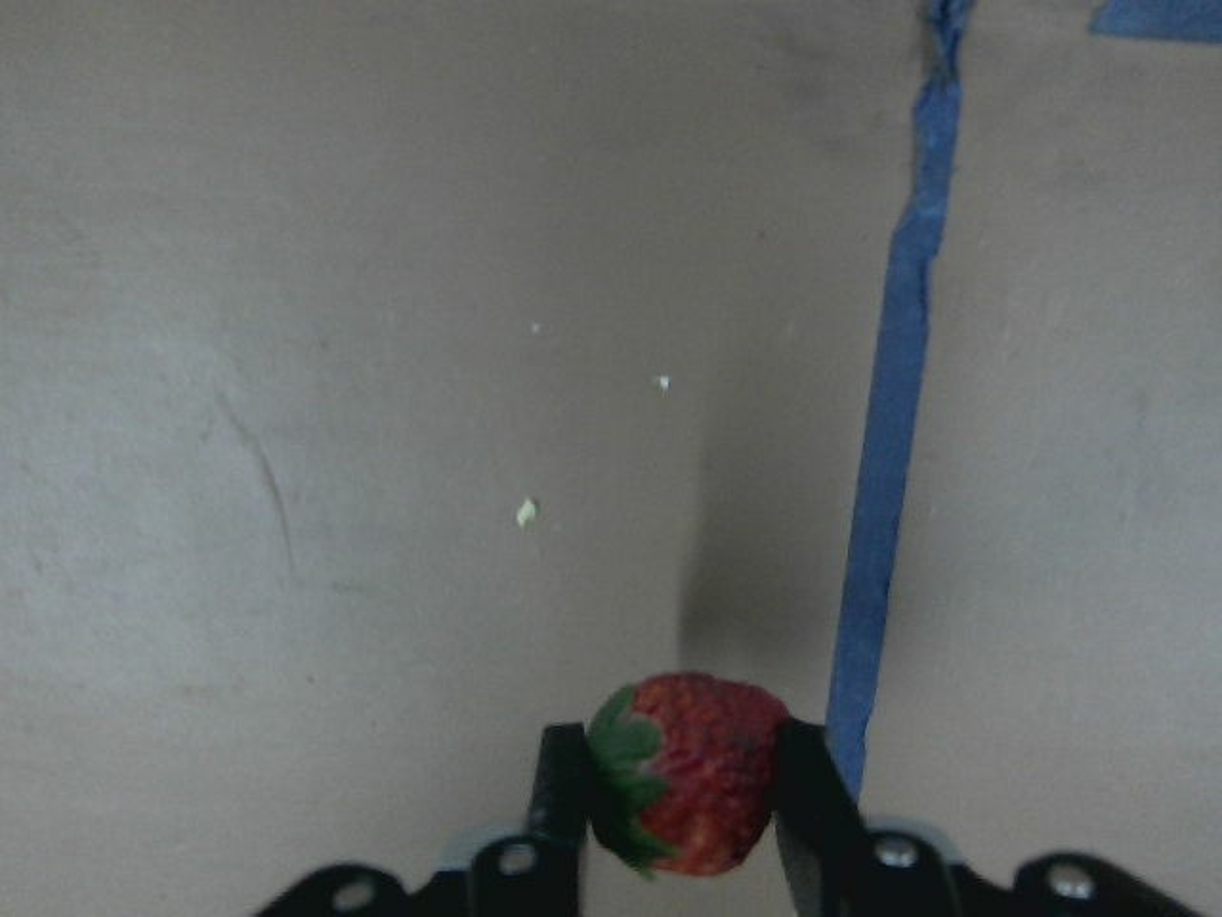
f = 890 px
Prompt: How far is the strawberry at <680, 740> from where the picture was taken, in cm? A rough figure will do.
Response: 14 cm

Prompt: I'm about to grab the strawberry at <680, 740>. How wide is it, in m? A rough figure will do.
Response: 0.03 m

